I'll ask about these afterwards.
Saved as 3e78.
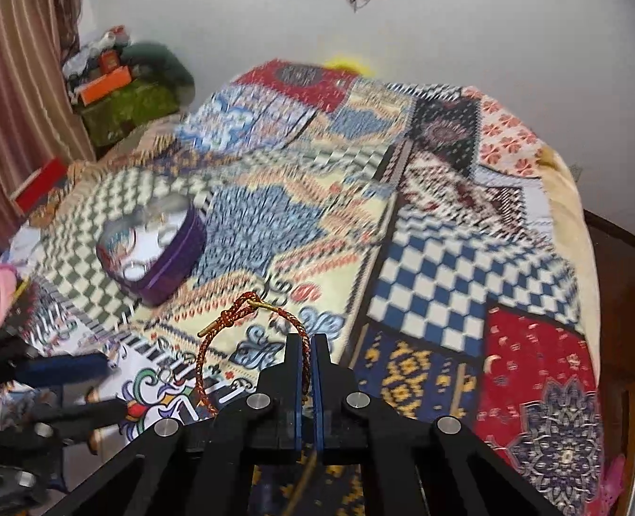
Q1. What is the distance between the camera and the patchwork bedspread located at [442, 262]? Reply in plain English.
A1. In camera coordinates, the patchwork bedspread located at [442, 262] has a depth of 20.1 centimetres.

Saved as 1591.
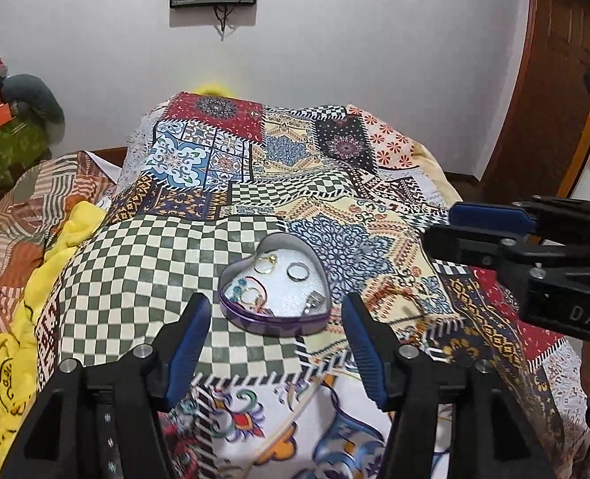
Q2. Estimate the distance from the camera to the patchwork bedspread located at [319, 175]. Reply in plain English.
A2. Measured from the camera, the patchwork bedspread located at [319, 175] is 44.7 centimetres away.

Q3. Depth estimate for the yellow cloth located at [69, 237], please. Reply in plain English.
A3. The camera sees the yellow cloth located at [69, 237] at a depth of 33.5 centimetres.

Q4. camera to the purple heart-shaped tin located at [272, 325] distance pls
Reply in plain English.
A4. From where the picture was taken, the purple heart-shaped tin located at [272, 325] is about 22.0 centimetres away.

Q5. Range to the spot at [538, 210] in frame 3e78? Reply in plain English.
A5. The z-distance from the camera to the spot at [538, 210] in frame 3e78 is 34.2 centimetres.

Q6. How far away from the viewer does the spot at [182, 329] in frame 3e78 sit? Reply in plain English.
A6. The photo places the spot at [182, 329] in frame 3e78 at a depth of 15.5 centimetres.

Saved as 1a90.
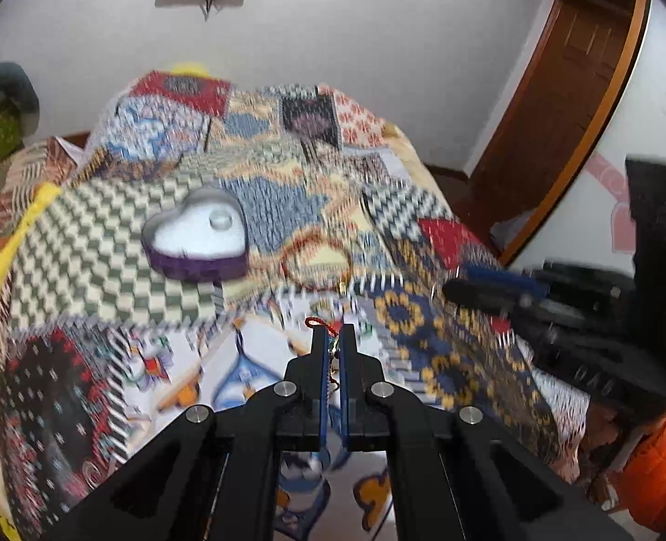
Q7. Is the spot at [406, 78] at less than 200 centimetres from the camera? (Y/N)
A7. Y

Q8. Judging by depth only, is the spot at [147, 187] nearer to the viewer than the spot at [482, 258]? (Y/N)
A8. Y

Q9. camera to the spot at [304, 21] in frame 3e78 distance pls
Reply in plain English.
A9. The distance between the lens and the spot at [304, 21] in frame 3e78 is 99.8 centimetres.

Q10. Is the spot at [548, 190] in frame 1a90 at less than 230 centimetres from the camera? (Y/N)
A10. Y

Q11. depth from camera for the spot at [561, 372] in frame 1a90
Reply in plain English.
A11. The spot at [561, 372] in frame 1a90 is at a depth of 8.0 centimetres.

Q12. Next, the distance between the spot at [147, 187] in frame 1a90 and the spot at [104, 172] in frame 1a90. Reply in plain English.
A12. The distance separating the spot at [147, 187] in frame 1a90 and the spot at [104, 172] in frame 1a90 is roughly 11.5 centimetres.

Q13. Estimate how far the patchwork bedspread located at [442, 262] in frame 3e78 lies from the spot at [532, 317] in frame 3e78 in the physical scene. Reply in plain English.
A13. The segment joining the spot at [532, 317] in frame 3e78 and the patchwork bedspread located at [442, 262] in frame 3e78 has a length of 9.0 centimetres.

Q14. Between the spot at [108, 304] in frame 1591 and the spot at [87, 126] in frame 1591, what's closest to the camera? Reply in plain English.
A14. Of the spot at [87, 126] in frame 1591 and the spot at [108, 304] in frame 1591, the one nearer the lens is the spot at [108, 304] in frame 1591.

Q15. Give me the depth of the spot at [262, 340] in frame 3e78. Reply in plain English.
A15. The depth of the spot at [262, 340] in frame 3e78 is 15.5 centimetres.

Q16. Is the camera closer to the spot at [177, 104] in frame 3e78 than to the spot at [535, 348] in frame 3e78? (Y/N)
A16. N

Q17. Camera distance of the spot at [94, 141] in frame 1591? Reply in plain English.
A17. Along the camera's viewing axis, the spot at [94, 141] in frame 1591 is 115.8 centimetres out.

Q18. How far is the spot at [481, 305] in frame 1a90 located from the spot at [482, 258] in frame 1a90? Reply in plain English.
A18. Measured point to point, the spot at [481, 305] in frame 1a90 and the spot at [482, 258] in frame 1a90 are 29.2 centimetres apart.

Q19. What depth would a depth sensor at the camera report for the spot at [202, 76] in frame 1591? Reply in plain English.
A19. The camera sees the spot at [202, 76] in frame 1591 at a depth of 111.0 centimetres.

